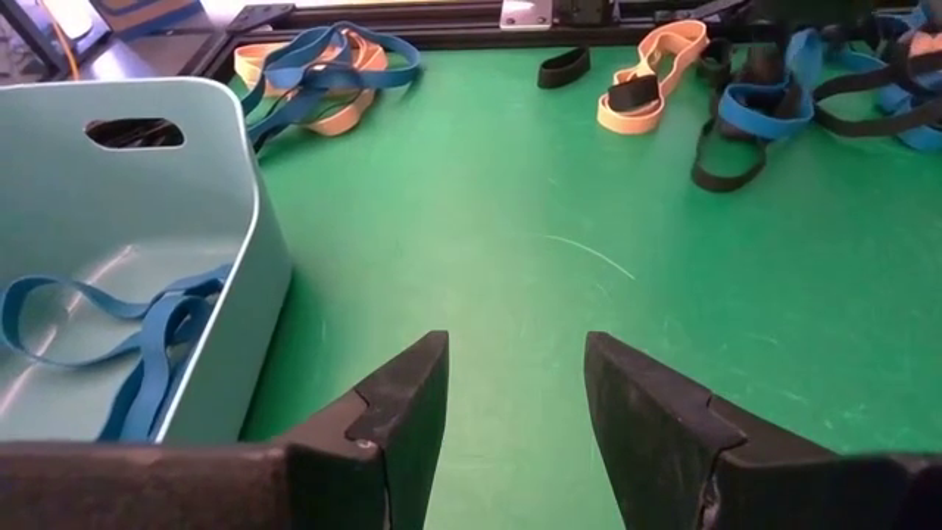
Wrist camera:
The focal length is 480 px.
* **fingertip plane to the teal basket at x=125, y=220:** 0.210 m
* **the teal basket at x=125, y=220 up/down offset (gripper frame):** 0.021 m down
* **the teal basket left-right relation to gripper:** left
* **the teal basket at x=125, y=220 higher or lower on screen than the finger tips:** higher
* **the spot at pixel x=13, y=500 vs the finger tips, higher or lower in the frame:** lower
